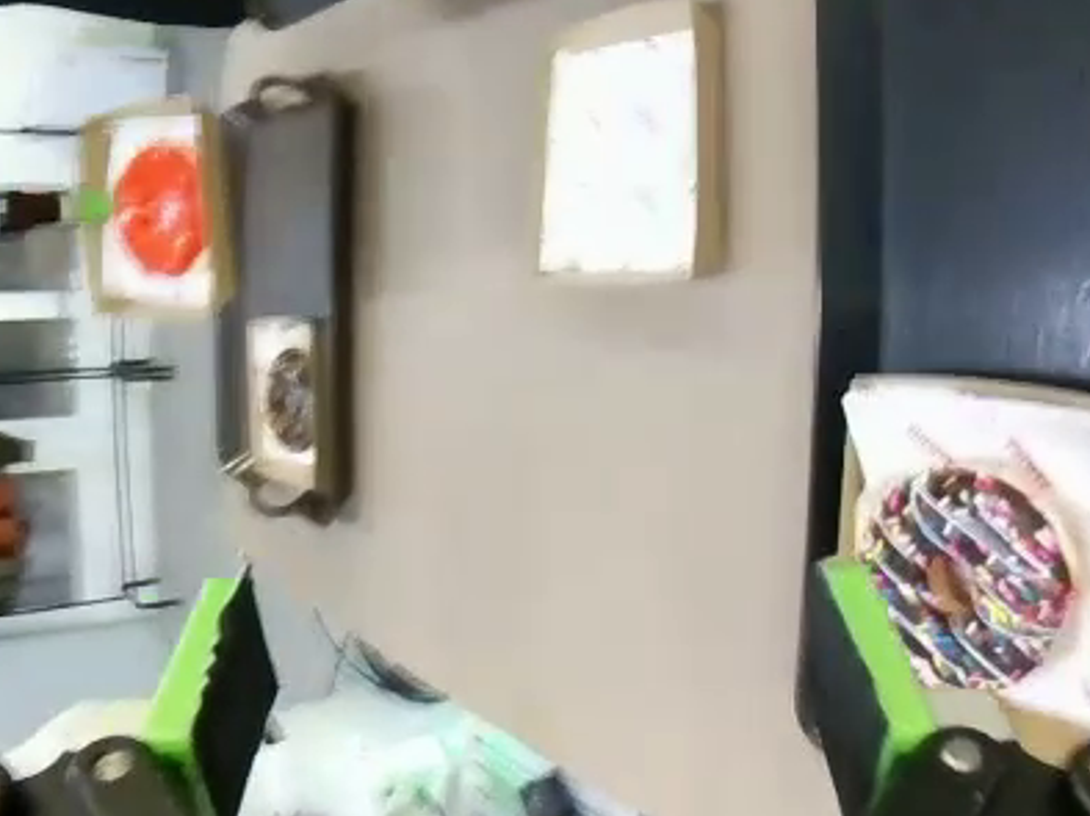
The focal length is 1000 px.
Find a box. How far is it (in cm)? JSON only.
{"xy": [632, 206], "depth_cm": 55.5}
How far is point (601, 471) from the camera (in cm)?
58.9
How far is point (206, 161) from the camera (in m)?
0.618
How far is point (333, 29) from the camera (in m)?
0.871
